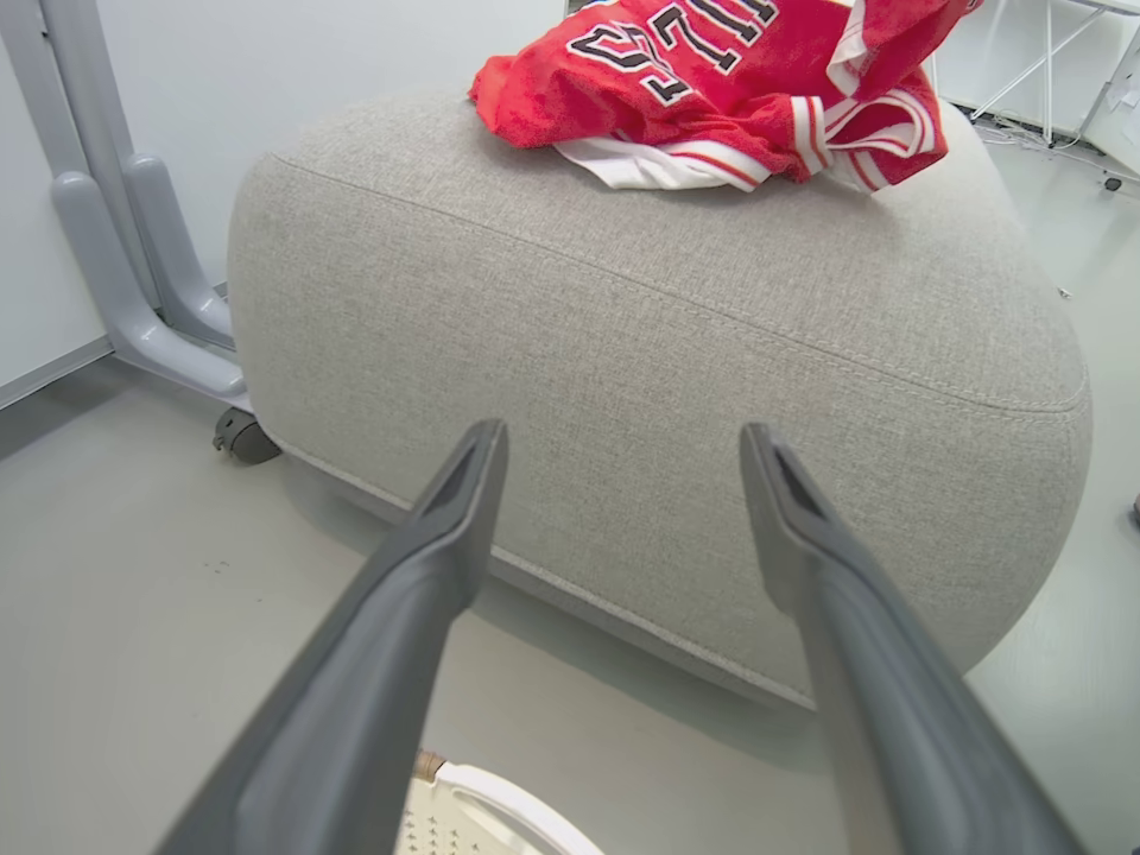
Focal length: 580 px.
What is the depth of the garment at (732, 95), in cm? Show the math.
True span ≈ 25.7 cm
Opposite edges: (470, 95), (933, 95)
Span in pixels = 933 − 470 = 463 px
Distance from the camera = focal length × true span / span in pixels = 580 × 25.7 / 463 = 32.2 cm
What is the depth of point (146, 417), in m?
0.592
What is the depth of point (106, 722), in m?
0.378
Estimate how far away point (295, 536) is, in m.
0.514
